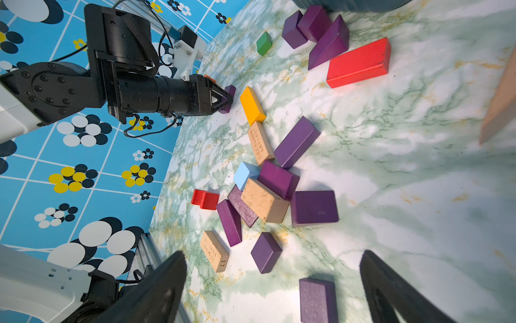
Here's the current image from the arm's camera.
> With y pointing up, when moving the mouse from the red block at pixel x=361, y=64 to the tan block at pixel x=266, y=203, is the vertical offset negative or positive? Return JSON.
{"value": "negative"}
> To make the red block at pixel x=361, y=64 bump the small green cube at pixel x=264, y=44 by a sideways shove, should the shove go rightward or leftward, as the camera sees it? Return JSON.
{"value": "leftward"}
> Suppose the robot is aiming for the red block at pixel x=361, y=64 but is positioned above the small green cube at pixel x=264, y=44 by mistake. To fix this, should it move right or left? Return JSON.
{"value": "right"}
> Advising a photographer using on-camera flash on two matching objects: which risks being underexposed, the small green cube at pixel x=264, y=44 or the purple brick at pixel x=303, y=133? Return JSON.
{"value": "the small green cube"}
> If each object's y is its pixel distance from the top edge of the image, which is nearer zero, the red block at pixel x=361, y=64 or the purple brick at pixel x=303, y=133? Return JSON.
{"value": "the red block"}
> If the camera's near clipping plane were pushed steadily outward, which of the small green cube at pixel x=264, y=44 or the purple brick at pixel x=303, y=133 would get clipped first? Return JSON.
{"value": "the purple brick"}
